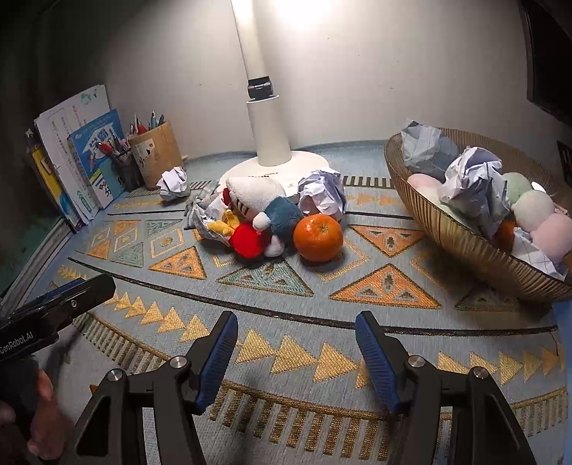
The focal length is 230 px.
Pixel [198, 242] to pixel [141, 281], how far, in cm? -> 8.1 cm
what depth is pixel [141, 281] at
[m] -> 0.217 m
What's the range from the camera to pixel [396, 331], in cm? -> 13.4 cm
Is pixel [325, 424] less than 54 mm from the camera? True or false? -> false
